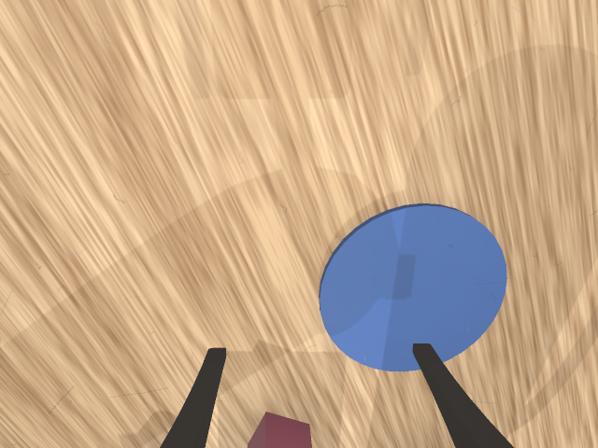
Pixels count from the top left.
**Question:** How much should the claw move across and up or down to aim at the coaster seen at [412, 286] in centimetres? Round it. Count right and up as positive.
**Answer:** (5, 0)

**Question:** Does pixel [147, 93] lie closer than 10 cm to the tips of the claw? (yes/no)
**Answer:** No.

**Question:** How far apart sideways are the gripper tips and pixel [504, 347], and in what direction in centimetres? Round it. Positive means right.
**Answer:** 11

**Question:** The coaster seen at [412, 286] — how far ahead of the fingertips along the approach axis in centimetres? Round it.
**Answer:** 5

**Question:** From the jaws, how far left or right is pixel [68, 317] in centimetres? Round it. Use signs: + is right.
**Answer:** -12

